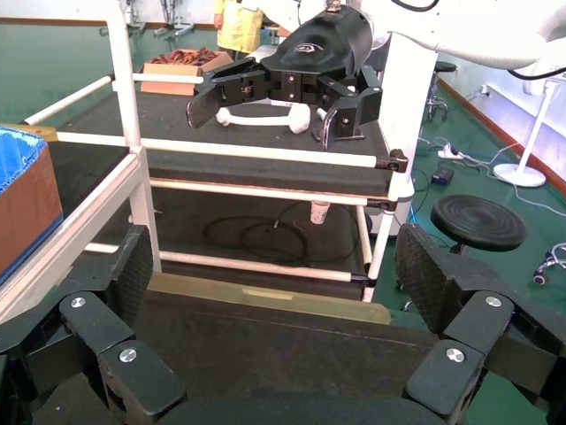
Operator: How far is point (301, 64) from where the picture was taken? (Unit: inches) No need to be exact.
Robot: 13
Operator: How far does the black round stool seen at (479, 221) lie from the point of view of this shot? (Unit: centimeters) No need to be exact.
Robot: 143
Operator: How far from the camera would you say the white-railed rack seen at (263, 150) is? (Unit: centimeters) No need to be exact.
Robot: 103
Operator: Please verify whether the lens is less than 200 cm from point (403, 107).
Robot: Yes
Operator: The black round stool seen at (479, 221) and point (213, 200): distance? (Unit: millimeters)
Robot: 1011
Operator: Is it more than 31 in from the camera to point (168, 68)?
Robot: Yes
